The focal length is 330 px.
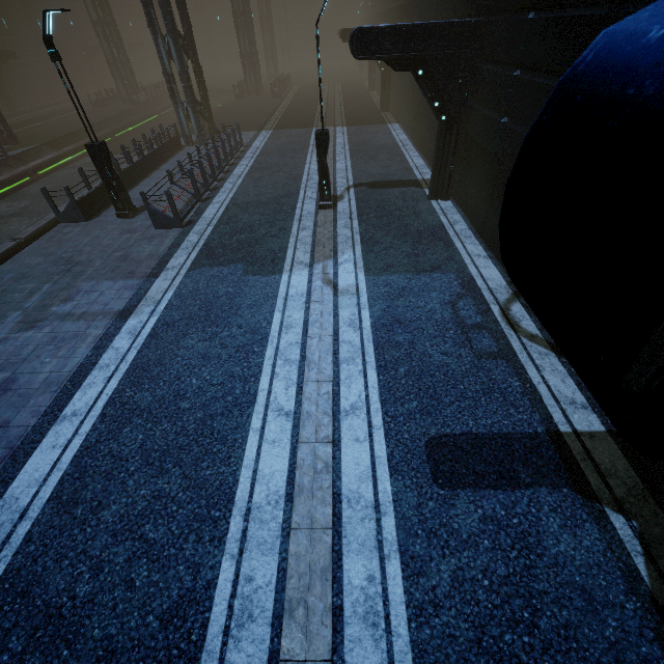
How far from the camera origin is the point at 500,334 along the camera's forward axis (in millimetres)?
6992

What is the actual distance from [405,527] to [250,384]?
3.54 m

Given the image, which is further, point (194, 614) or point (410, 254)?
point (410, 254)

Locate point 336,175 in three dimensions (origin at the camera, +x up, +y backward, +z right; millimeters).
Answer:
(7132, -15164, 213)

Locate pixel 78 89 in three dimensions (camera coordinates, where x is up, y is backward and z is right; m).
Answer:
(33.29, -45.62, -34.86)

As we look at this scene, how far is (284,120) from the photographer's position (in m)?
25.0

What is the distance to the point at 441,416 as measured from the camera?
560 cm

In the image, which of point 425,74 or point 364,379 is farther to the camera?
point 425,74

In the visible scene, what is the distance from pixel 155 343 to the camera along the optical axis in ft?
23.9

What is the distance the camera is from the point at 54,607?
3.94m

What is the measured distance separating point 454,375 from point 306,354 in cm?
291

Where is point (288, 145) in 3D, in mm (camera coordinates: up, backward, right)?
(10921, -19469, -2525)

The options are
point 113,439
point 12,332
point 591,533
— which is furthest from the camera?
point 12,332

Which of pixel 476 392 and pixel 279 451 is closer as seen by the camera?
pixel 279 451

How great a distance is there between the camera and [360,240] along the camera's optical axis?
1039cm

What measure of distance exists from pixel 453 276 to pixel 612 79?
8.59 meters

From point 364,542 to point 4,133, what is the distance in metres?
33.0

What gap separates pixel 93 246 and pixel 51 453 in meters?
8.01

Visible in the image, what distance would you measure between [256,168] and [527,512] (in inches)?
676

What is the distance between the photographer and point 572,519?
4371 millimetres

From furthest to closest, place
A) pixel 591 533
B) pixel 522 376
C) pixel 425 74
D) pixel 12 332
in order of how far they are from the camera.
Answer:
pixel 425 74 → pixel 12 332 → pixel 522 376 → pixel 591 533

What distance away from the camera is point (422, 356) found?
6.64 m

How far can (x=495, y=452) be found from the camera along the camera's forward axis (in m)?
5.09
